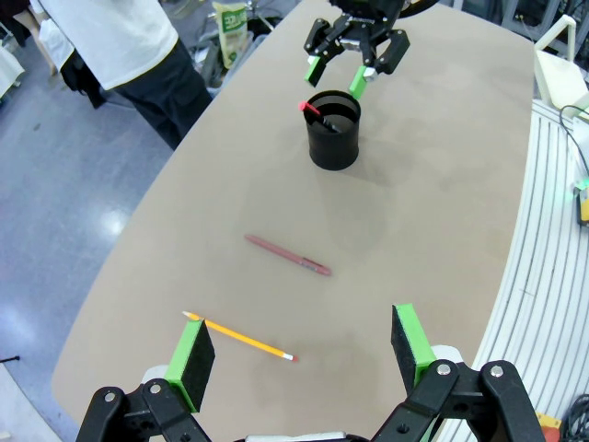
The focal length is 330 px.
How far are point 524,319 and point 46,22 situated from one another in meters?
2.666

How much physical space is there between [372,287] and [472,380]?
1.237 feet

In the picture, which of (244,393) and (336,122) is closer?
(244,393)

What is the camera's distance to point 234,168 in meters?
0.562

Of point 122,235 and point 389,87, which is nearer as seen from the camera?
point 122,235

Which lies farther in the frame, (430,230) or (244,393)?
(430,230)

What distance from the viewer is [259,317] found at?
0.467 metres

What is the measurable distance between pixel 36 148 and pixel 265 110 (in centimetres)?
254.9

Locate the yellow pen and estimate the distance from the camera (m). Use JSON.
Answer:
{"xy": [241, 338], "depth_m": 0.451}

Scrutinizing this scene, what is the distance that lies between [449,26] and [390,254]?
23.59 inches

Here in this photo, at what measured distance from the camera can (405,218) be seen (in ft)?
1.614

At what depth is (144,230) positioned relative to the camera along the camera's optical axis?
0.542 m

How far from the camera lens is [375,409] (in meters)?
0.398

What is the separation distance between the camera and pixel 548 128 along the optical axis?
2.175 ft

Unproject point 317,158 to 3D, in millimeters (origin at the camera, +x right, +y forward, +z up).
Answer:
(36, 527, 109)

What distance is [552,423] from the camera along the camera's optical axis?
395mm

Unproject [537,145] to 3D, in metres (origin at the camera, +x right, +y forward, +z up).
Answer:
(0.593, 0.650, 0.201)

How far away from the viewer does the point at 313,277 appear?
478 mm
